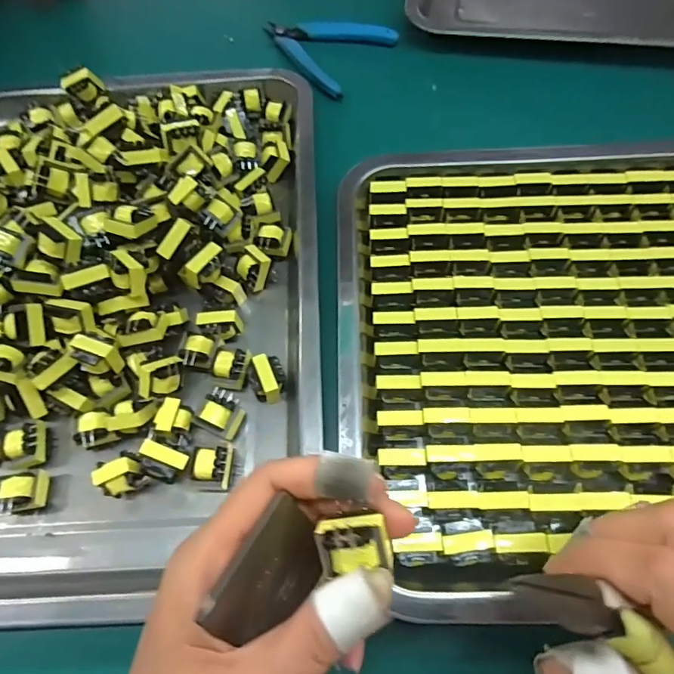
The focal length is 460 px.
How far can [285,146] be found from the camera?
0.339 metres

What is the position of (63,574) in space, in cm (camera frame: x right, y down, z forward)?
(-14.4, 12.5, 24.2)

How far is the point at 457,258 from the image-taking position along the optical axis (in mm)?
287

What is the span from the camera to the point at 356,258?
0.978ft

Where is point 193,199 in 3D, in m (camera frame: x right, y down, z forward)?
(-0.088, -0.085, 0.283)

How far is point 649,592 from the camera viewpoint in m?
0.139

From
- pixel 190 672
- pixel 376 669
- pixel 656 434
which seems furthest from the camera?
pixel 656 434

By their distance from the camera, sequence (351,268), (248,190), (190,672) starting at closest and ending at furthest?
1. (190,672)
2. (351,268)
3. (248,190)

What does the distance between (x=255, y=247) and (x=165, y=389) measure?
107 mm

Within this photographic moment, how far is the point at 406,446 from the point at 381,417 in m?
0.020

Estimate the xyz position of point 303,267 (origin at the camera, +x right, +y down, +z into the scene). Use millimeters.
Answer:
(-21, -44, 294)

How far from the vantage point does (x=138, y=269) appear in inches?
10.27

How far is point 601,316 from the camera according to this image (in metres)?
0.267

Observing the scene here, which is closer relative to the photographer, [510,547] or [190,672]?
[190,672]

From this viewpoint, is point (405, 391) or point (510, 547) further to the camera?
point (405, 391)

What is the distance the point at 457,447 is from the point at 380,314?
0.288 ft

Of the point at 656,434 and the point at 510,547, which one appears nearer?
the point at 510,547

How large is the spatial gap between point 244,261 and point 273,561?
18.5 centimetres

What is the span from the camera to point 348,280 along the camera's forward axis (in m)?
0.290

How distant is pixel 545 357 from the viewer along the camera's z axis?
0.259 meters

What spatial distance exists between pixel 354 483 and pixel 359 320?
132 mm

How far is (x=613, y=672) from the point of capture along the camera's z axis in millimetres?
138

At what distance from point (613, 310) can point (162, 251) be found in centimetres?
26.6
